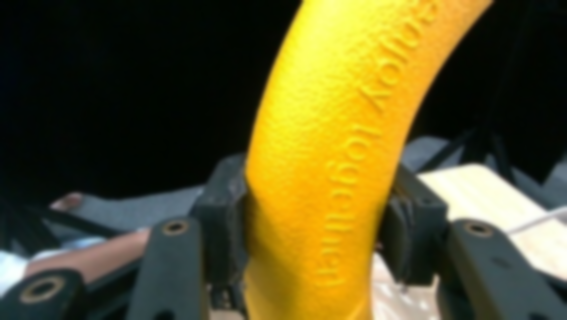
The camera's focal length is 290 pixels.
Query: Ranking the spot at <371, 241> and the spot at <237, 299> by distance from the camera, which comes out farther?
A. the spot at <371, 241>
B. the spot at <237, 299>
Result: B
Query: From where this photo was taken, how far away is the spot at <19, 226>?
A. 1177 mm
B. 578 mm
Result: A
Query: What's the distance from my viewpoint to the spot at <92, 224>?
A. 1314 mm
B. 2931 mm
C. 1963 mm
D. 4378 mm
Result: A
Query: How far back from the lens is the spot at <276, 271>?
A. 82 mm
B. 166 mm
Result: A
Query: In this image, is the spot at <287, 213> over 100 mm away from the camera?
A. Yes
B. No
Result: B
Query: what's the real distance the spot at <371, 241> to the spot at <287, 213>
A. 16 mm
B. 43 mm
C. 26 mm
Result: C
